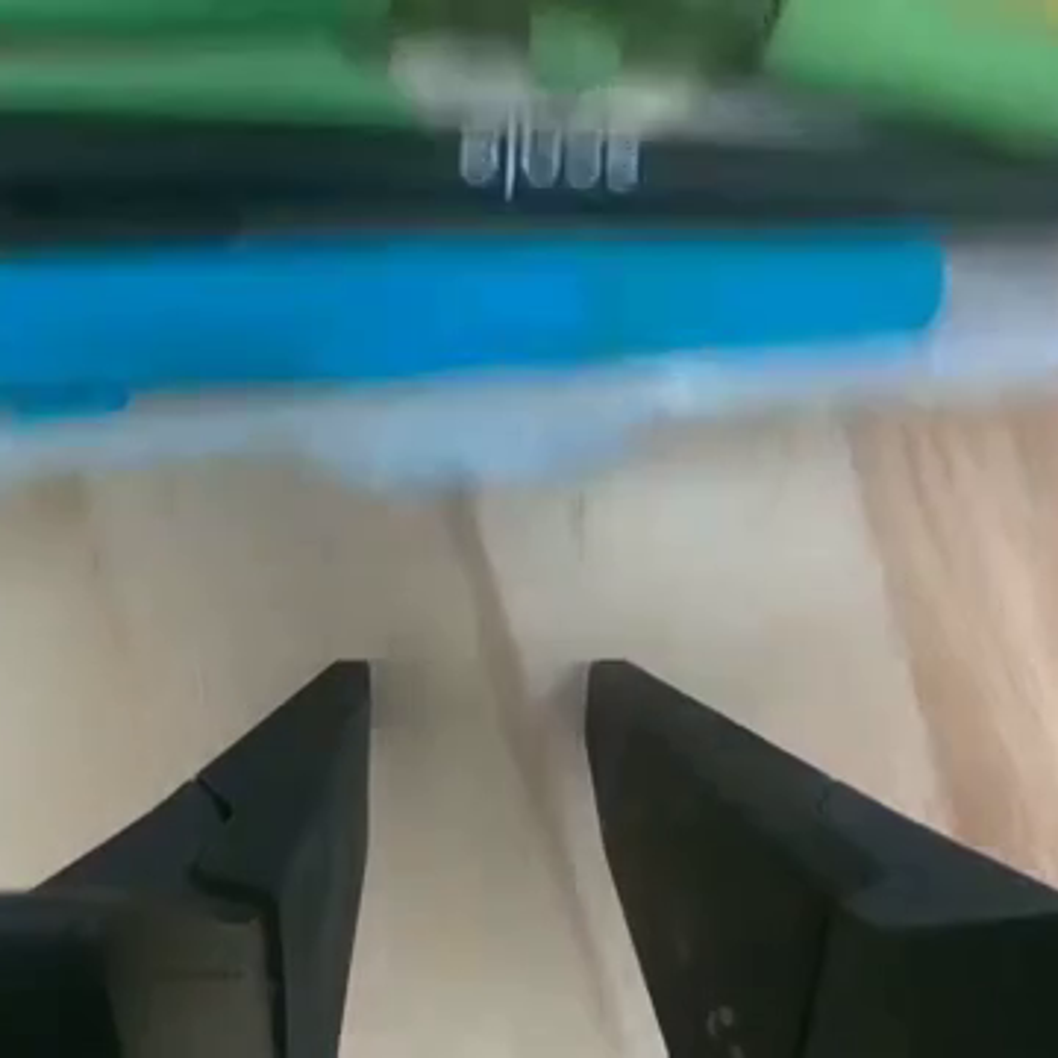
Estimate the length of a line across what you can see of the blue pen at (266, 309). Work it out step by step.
True size ~ 1.5 cm
Edge pixels: (262, 243), (272, 384)
Apparent size = sqrt((272 - 262)**2 + (384 - 243)**2) = 141 px
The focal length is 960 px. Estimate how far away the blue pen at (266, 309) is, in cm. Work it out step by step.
Distance = focal length * true size / apparent size = 960 * 1.5 / 141 = 10.2 cm
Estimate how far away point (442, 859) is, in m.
0.113
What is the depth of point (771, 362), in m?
0.109
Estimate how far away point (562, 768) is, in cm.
11.3
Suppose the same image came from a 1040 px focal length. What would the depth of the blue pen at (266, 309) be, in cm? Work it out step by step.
Distance = focal length * true size / apparent size = 1040 * 1.5 / 141 = 11.1 cm
